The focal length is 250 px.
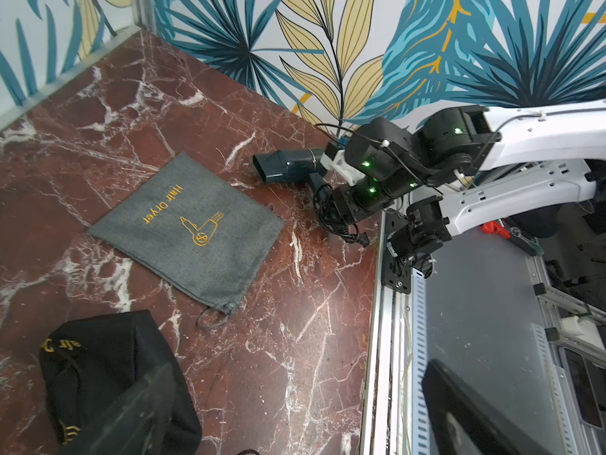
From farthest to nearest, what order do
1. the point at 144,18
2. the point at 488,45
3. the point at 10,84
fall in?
the point at 144,18, the point at 488,45, the point at 10,84

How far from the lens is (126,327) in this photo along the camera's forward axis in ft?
0.814

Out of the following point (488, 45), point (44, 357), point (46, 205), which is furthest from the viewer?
point (488, 45)

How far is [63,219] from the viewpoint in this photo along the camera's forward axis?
0.380 m

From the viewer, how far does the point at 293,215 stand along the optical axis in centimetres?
54.8

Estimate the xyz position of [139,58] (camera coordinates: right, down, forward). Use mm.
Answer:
(-372, -359, 570)

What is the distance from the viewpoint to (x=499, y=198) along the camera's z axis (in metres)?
0.433

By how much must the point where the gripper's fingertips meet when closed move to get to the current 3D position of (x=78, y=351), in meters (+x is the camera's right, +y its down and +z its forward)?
(-0.231, 0.070, 0.165)

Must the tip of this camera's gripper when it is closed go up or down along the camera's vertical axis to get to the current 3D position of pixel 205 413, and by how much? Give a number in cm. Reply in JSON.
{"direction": "down", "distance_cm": 18.9}

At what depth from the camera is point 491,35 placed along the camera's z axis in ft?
1.712

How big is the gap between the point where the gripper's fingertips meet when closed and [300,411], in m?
0.368

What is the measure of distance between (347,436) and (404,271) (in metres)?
0.322

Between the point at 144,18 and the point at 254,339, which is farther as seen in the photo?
the point at 144,18

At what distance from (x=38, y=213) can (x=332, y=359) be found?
510mm

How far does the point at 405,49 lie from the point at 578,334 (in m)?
0.843

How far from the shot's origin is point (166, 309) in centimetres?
38.3

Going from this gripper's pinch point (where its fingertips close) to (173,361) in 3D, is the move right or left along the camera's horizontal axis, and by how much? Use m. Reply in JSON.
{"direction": "left", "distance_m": 0.162}

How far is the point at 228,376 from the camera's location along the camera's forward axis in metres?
0.377

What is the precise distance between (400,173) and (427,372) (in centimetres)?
32.2

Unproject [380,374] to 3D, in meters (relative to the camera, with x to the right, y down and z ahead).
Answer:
(0.141, 0.250, 0.468)

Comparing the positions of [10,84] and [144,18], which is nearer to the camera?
[10,84]

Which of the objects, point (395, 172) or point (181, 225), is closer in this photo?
point (395, 172)

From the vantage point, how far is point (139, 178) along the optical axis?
454 mm

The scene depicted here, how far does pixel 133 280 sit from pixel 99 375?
14.8 cm

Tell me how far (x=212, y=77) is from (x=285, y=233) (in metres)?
0.423

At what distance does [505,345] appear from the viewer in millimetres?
607

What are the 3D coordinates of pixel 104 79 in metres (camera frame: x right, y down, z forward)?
(-0.406, -0.282, 0.510)
